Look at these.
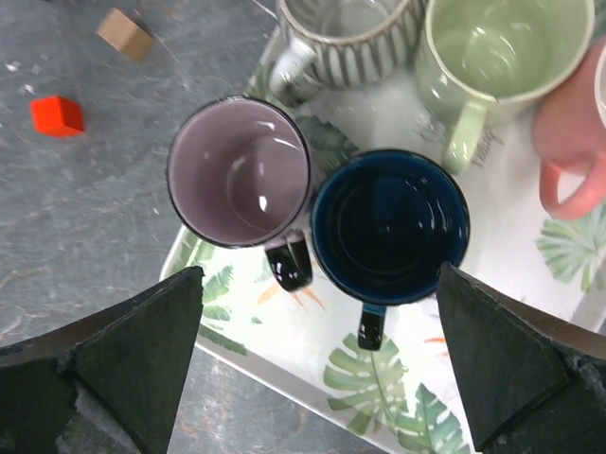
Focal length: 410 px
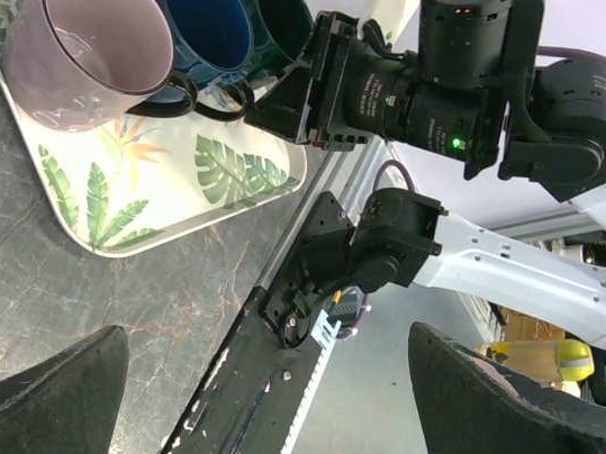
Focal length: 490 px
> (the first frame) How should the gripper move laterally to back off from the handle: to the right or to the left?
left
